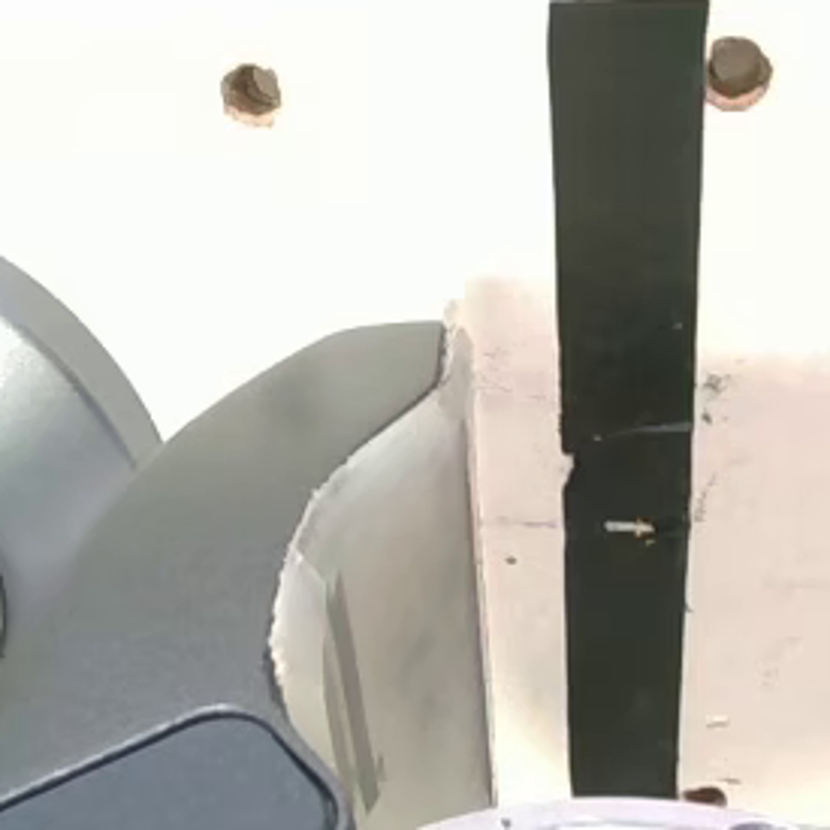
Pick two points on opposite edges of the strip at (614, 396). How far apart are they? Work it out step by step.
True size ≈ 2.0 cm
Endpoints: (559, 396), (692, 396)
Size in pixels = 692 − 559 = 133 px
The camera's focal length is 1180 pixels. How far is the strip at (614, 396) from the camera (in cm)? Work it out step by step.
Depth = focal length × true size ÷ size in pixels = 1180 × 2.0 ÷ 133 = 17.7 cm
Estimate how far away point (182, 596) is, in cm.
8.3
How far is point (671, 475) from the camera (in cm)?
18.3
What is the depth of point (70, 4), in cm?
15.6
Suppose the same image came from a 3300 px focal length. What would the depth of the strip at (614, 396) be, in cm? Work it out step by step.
Depth = focal length × true size ÷ size in pixels = 3300 × 2.0 ÷ 133 = 49.6 cm
